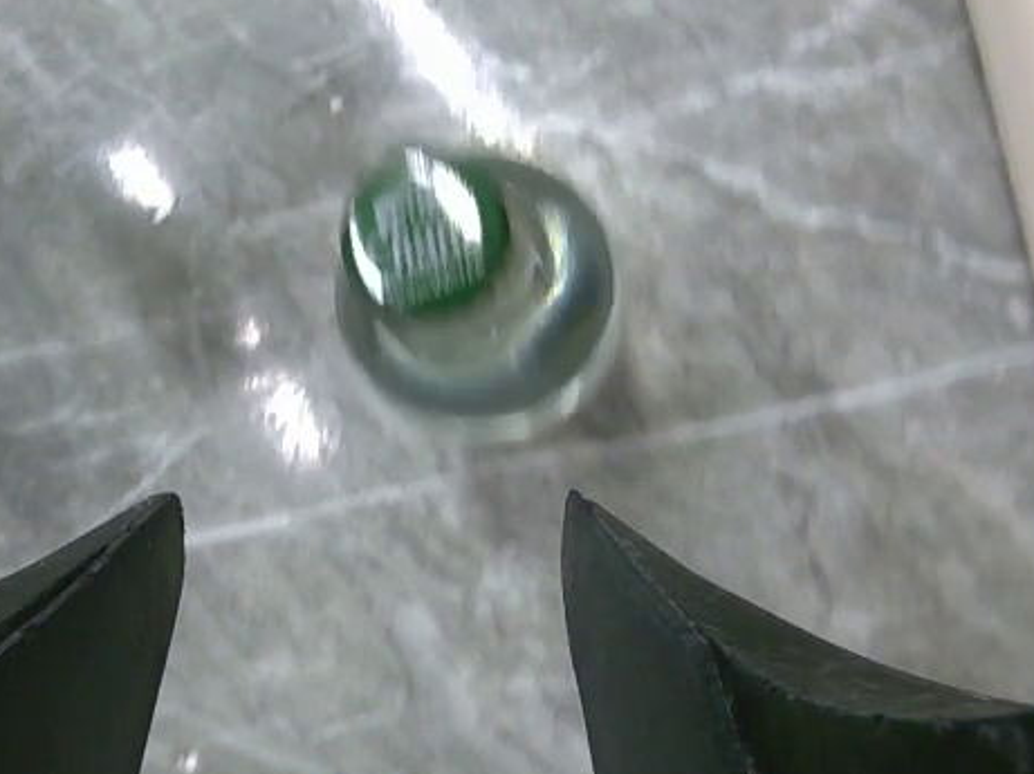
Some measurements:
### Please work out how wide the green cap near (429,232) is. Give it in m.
around 0.025 m

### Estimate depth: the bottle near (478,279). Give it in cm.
around 13.6 cm

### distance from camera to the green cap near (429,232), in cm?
around 13.4 cm

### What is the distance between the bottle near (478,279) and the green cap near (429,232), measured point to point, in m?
around 0.010 m

